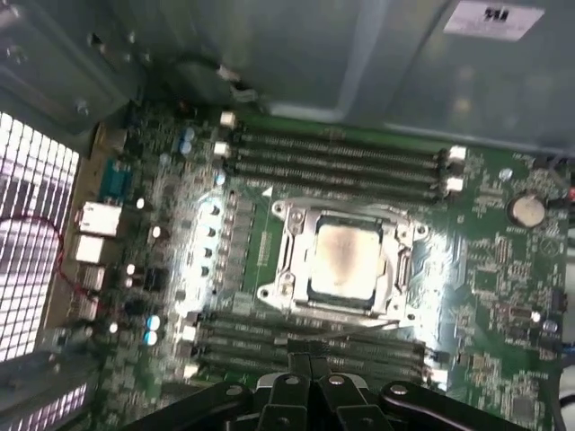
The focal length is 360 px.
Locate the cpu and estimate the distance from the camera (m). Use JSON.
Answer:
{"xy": [346, 260], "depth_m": 0.226}

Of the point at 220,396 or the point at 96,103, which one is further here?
the point at 96,103

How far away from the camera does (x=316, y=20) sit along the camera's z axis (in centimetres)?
15.3

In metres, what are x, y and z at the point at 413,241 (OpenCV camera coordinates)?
(0.084, 0.014, 0.234)

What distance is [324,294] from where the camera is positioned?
22.4 centimetres

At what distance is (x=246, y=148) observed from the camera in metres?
0.242

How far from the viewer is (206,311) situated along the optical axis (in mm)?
228

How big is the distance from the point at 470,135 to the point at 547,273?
0.341 ft

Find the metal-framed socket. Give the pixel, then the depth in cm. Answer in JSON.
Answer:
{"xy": [289, 260], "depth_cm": 23.0}

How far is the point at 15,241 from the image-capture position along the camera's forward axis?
169 mm

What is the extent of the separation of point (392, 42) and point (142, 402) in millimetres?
249

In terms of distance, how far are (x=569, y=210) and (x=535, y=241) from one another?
3.2 centimetres

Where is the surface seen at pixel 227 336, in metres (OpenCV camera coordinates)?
(-0.037, 0.074, 0.226)

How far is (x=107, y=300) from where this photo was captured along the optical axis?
0.759 ft

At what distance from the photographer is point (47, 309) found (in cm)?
19.7

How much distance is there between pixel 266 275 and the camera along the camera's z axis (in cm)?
23.3

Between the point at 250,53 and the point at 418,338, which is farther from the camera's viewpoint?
the point at 418,338

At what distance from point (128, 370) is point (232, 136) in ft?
0.541
